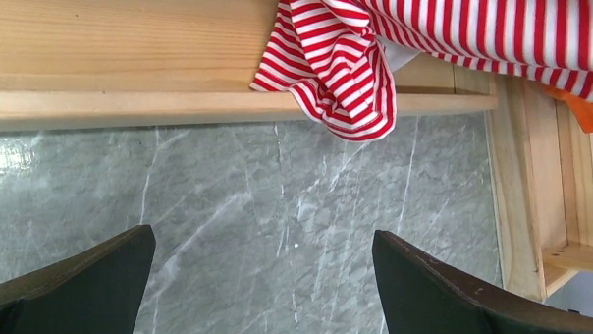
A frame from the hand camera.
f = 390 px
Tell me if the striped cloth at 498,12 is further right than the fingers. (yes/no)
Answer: Yes
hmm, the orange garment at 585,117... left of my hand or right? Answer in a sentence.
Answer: That's right.
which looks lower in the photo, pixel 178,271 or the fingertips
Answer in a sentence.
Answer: Pixel 178,271 is lower in the photo.
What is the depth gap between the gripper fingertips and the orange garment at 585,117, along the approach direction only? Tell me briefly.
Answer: About 24.2 centimetres along the axis.
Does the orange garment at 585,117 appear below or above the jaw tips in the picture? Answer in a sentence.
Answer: The orange garment at 585,117 appears above the jaw tips in the picture.
